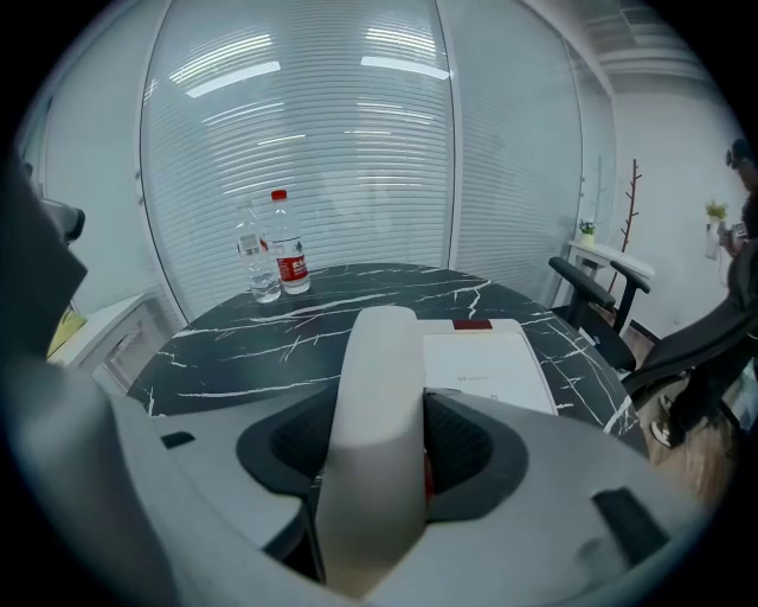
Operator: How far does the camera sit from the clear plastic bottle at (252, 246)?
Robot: approximately 30.2 cm
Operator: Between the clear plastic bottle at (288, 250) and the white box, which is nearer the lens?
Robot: the white box
